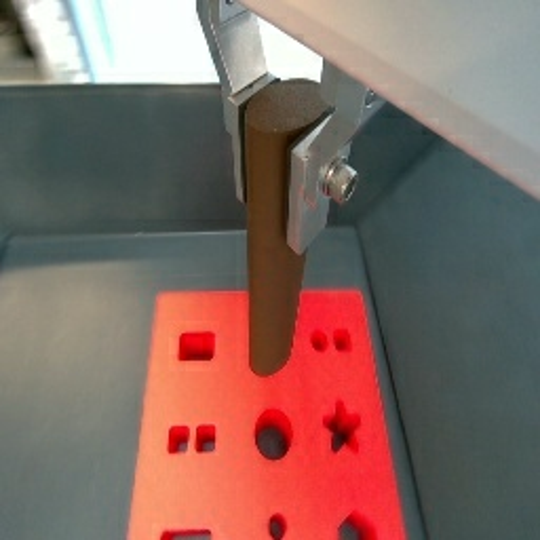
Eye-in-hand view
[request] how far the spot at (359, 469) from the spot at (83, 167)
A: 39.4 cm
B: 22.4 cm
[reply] A
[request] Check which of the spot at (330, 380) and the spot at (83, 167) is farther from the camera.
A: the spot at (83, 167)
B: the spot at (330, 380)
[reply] A
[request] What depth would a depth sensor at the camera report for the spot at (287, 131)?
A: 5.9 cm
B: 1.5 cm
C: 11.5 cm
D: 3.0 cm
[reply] C
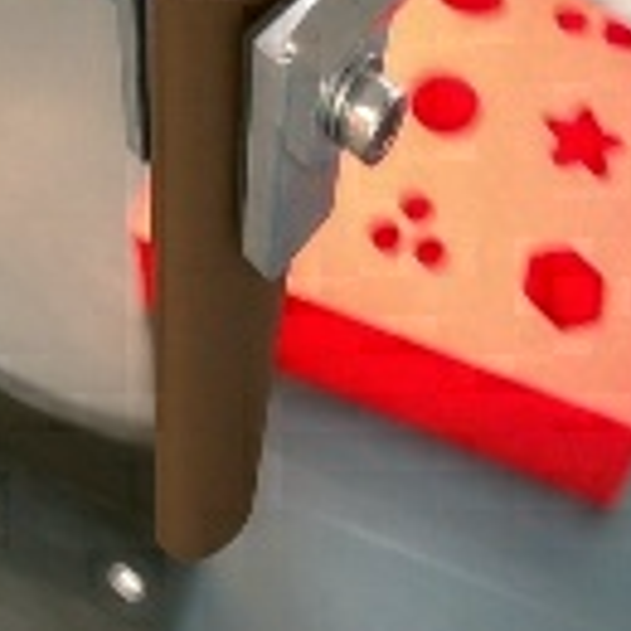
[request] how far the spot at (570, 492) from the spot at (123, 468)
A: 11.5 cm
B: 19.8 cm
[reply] B
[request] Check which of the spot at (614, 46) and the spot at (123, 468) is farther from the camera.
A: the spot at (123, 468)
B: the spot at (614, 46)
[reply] B
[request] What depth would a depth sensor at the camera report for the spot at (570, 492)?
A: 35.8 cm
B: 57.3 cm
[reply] A
